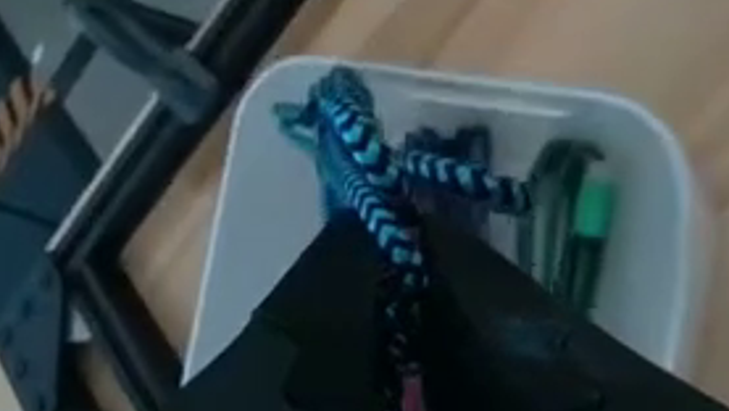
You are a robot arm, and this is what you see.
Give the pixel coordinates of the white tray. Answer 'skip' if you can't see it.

(x=651, y=172)

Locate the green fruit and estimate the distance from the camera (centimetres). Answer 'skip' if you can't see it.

skip

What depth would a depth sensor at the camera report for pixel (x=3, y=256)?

Around 178.9 cm.

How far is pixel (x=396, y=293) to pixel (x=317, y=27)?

Around 27.6 cm.

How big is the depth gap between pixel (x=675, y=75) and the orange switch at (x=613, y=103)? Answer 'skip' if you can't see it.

skip

